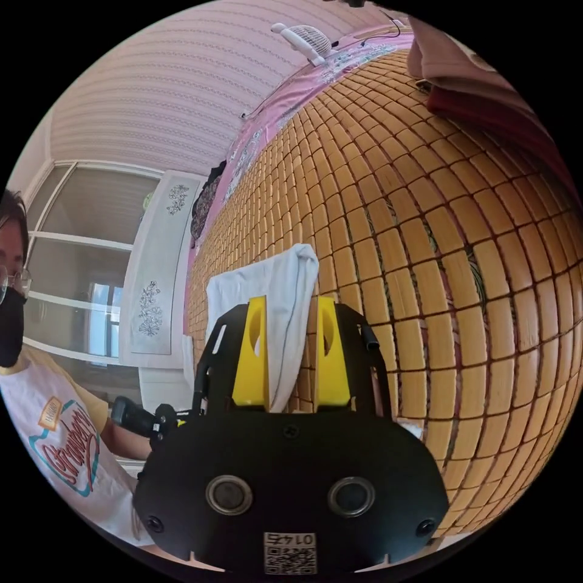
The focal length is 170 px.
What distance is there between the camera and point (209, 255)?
62.5cm

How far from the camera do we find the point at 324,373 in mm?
67

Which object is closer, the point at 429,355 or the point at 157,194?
the point at 429,355

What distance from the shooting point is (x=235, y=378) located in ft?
0.21

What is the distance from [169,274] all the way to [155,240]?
1.033ft

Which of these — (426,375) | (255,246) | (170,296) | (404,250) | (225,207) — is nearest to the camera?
(426,375)

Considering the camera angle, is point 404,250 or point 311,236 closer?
point 404,250

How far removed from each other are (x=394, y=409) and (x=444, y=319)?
0.250ft

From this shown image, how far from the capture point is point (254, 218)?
332mm

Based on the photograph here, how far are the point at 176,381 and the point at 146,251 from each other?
102.1cm

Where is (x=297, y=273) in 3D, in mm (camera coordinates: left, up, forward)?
(-5, 28, 191)

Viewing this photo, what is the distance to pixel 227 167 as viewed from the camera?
0.81 metres

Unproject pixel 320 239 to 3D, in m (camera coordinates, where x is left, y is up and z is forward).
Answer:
(-0.030, 0.064, 0.180)

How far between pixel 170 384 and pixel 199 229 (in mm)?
1156

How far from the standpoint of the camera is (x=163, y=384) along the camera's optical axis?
3.192ft

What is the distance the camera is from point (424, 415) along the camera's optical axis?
0.263ft

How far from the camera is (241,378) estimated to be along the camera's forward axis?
0.215ft

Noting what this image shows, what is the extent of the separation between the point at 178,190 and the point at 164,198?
0.16 m

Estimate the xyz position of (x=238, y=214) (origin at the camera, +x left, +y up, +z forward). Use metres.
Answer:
(0.147, 0.227, 0.421)

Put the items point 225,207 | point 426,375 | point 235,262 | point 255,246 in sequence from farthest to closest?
point 225,207
point 235,262
point 255,246
point 426,375

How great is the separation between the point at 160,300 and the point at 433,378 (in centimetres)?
139.2

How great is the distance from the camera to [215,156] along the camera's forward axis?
1.19m

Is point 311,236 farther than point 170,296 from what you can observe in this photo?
No
